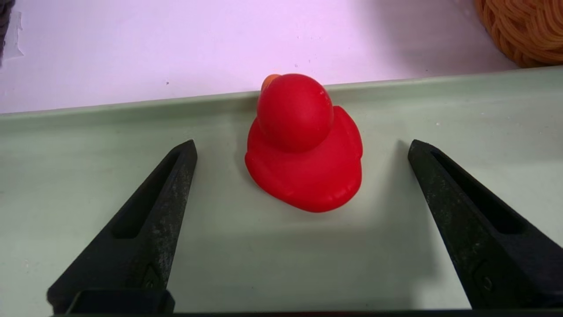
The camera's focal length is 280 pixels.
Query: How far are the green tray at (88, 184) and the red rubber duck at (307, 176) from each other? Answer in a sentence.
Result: The green tray at (88, 184) and the red rubber duck at (307, 176) are 10 centimeters apart.
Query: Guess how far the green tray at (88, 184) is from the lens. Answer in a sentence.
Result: The depth at the green tray at (88, 184) is 13 centimeters.
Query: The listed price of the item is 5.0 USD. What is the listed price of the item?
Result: The listed price of the item is 5.0 USD.
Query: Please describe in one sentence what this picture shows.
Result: A red rubber duck rests on a pale green surface between two black gripper fingers, with a pale pinkish surface and part of an orange-brown woven-looking object visible at the top.
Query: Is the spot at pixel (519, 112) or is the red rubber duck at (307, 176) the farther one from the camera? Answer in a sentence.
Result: In terms of distance to the camera, between the spot at pixel (519, 112) and the red rubber duck at (307, 176) the larger belongs to the spot at pixel (519, 112).
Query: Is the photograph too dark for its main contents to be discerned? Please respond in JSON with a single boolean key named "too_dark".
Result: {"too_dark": false}
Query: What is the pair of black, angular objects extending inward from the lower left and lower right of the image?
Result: Gripper fingers
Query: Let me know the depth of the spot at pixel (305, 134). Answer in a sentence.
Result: Measured from the camera, the spot at pixel (305, 134) is 10 centimeters away.
